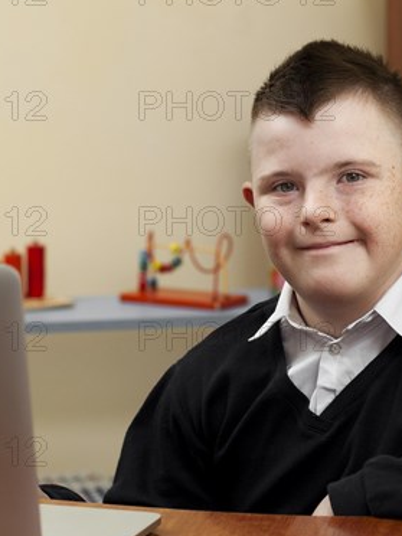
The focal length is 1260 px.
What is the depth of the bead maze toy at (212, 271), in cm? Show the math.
Opposite edges: (119, 298), (248, 298)
True size ≈ 30.1 cm
Size in the image = 248 − 119 = 129 px
Depth = focal length × true size / size in the image = 1260 × 30.1 / 129 = 294.0 cm
